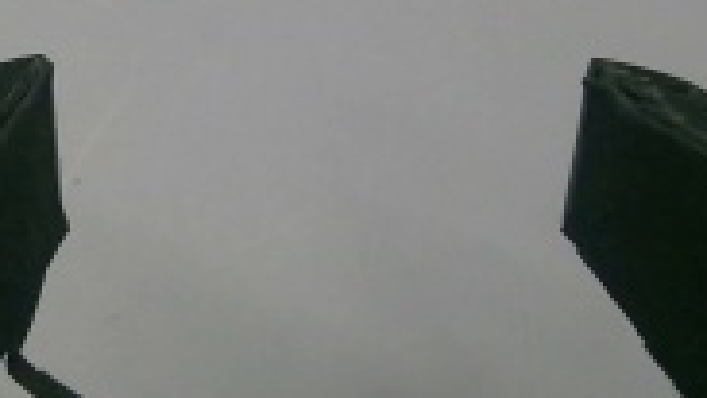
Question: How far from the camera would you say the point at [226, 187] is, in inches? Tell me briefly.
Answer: Measured from the camera, the point at [226, 187] is 8.0 inches away.

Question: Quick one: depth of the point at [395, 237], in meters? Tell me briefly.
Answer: The point at [395, 237] sits 0.193 meters from the camera.

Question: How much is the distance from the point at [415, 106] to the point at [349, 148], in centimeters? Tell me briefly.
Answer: Measured in 3D, the distance from the point at [415, 106] to the point at [349, 148] is 2.2 centimeters.

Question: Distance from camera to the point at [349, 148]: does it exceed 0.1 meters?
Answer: Yes.

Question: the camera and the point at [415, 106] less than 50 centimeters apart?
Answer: Yes.

